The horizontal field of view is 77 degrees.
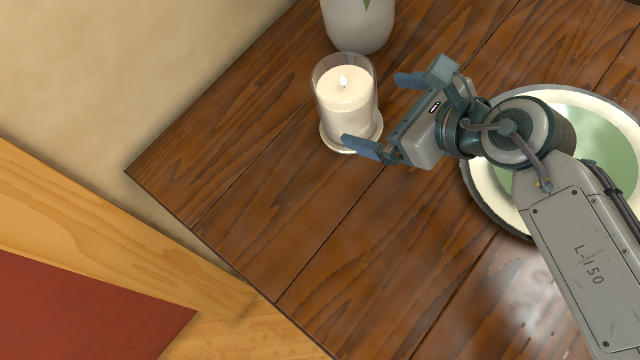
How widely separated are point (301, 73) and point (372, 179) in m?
0.247

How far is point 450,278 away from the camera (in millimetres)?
539

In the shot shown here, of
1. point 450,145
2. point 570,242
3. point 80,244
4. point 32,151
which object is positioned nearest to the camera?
point 570,242

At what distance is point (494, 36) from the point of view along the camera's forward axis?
2.276ft

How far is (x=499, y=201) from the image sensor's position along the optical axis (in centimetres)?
55.1

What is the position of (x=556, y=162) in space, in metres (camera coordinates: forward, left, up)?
(0.349, -0.203, 0.015)

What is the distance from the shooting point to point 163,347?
144.4 centimetres

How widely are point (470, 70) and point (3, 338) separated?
1.067 m

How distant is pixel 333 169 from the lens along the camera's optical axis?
63.6cm

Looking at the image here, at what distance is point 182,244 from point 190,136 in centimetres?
36.2

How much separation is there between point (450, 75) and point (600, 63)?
417 mm

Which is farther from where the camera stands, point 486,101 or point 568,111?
point 568,111

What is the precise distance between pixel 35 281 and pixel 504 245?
35.30 inches

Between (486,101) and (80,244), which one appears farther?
(80,244)

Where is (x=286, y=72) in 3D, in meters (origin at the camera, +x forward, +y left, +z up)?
(0.735, 0.061, 0.194)

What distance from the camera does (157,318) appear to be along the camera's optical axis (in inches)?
51.04

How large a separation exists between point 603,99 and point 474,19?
9.84 inches

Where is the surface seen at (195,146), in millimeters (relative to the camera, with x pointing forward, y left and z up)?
(698, 214, 58)

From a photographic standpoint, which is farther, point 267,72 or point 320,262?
point 267,72

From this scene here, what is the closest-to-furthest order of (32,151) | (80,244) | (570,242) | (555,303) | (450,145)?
(570,242) < (450,145) < (555,303) < (32,151) < (80,244)

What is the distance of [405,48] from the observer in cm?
71.4

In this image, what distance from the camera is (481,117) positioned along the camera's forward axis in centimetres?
40.7

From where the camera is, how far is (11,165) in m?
0.540
